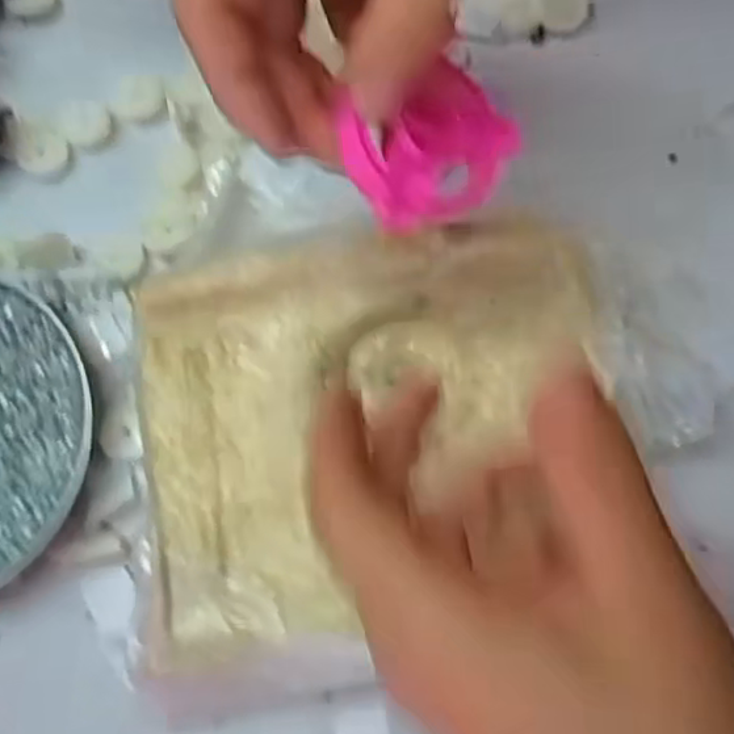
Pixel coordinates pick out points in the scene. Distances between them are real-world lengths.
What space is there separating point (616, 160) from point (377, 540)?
229 mm

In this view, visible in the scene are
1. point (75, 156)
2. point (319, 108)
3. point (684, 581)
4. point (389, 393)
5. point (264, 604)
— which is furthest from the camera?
point (75, 156)

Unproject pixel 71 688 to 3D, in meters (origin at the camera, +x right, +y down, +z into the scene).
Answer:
(-0.118, 0.129, 0.329)

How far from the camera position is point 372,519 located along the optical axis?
20.7cm

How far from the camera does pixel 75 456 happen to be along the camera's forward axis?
13.29 inches

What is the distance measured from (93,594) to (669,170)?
0.30m

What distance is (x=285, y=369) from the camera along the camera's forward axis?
1.053 ft

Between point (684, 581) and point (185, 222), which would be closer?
point (684, 581)

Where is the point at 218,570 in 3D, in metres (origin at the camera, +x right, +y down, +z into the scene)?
(-0.055, 0.075, 0.302)

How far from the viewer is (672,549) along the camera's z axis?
0.18m

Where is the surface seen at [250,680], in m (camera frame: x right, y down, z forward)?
(-0.043, 0.115, 0.304)

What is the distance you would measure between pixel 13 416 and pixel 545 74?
0.28 m

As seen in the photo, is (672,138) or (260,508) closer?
(260,508)

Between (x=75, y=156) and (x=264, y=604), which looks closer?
(x=264, y=604)

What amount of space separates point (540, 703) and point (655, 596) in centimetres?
3.4

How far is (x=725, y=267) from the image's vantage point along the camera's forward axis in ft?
1.12

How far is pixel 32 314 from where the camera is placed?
33.9 cm

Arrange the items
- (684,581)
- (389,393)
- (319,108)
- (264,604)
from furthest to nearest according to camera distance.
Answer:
(389,393) → (264,604) → (319,108) → (684,581)

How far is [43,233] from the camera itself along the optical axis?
36.5cm

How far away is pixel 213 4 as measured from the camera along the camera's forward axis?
204mm

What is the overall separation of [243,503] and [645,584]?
0.17m

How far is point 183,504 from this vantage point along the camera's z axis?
309 mm

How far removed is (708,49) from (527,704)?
1.021ft
